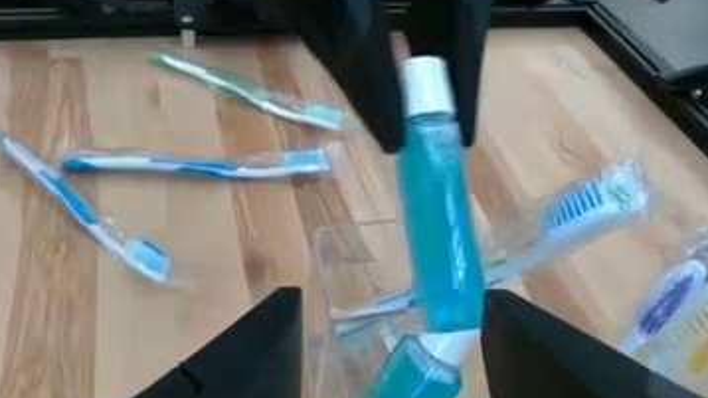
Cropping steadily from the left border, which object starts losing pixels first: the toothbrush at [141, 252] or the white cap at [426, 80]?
The toothbrush
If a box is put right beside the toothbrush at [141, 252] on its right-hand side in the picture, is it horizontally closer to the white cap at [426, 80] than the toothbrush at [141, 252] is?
Yes
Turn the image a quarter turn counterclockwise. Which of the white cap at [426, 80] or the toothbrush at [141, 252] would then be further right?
The toothbrush
